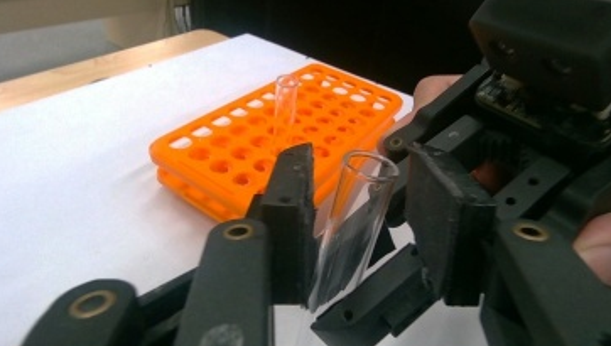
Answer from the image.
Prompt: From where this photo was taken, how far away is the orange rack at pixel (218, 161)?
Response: about 0.280 m

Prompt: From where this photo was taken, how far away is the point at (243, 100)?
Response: about 0.352 m

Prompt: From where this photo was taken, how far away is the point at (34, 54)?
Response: about 1.886 m

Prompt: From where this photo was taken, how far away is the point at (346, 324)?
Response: about 0.090 m

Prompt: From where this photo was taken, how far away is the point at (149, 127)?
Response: about 0.385 m

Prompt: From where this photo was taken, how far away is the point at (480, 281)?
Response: about 0.077 m

